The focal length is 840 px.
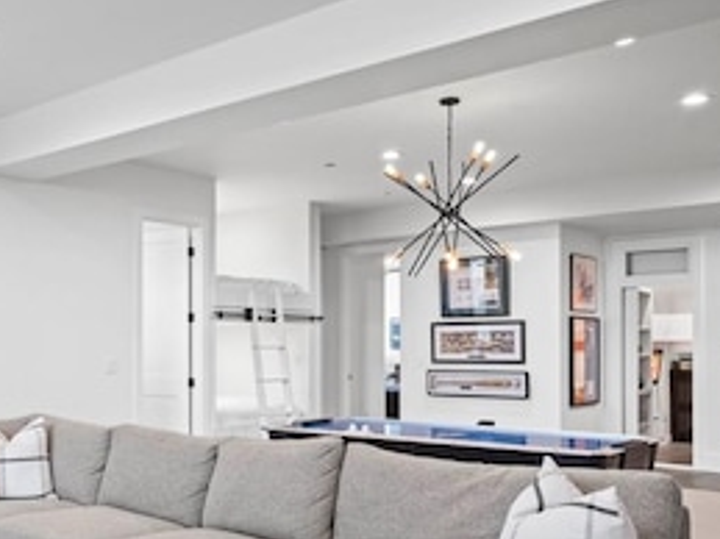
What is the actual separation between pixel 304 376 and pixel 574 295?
2.91 metres

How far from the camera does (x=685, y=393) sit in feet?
38.2

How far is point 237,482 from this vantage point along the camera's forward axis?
353 centimetres

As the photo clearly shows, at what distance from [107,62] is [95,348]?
2517mm

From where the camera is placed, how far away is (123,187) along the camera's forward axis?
658cm

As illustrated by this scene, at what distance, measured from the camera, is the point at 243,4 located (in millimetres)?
3838

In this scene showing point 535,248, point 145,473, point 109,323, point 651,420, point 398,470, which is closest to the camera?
point 398,470

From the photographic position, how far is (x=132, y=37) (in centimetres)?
415

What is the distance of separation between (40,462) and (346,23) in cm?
266

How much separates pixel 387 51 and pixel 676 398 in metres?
9.16

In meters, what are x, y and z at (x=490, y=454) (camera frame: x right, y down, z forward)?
(0.71, 1.07, 4.99)

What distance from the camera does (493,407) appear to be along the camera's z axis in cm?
940

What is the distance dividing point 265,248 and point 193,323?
226 centimetres

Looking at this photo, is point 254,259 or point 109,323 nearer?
point 109,323

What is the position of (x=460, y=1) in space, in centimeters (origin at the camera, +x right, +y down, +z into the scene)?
(36, -104, 356)

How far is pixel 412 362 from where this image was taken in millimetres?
9906

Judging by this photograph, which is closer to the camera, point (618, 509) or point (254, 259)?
point (618, 509)

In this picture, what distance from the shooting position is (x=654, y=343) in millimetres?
12225

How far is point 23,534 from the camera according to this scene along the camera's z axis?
3.42 m

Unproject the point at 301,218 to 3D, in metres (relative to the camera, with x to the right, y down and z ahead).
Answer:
(-0.65, -0.52, 8.93)

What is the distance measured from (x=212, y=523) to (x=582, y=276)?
6.77 m

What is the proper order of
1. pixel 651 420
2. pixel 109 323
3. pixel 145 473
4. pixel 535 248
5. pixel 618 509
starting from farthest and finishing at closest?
pixel 651 420 > pixel 535 248 > pixel 109 323 > pixel 145 473 > pixel 618 509
